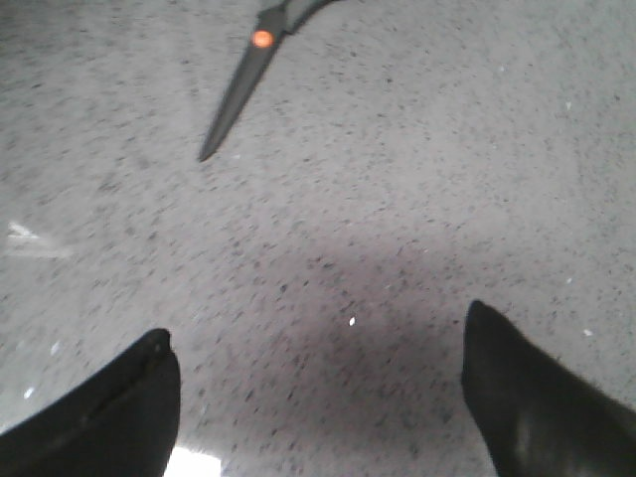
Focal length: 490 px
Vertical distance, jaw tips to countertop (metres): 0.13
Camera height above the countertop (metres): 0.25
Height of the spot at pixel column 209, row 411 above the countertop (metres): 0.00
